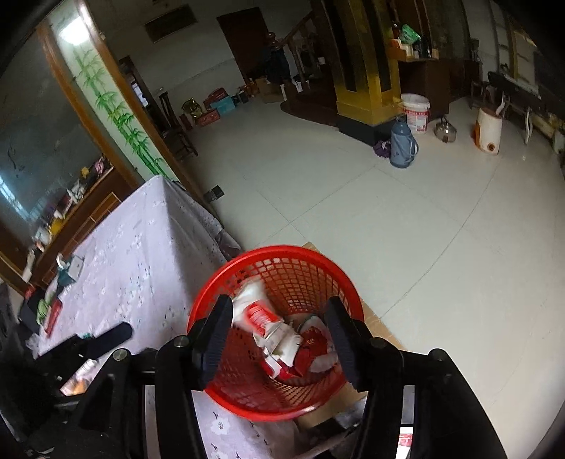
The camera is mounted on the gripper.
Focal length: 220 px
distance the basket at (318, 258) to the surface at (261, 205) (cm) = 137.0
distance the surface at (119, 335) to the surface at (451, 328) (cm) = 117.4
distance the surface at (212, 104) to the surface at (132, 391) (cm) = 448.2
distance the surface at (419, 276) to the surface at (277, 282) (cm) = 95.0
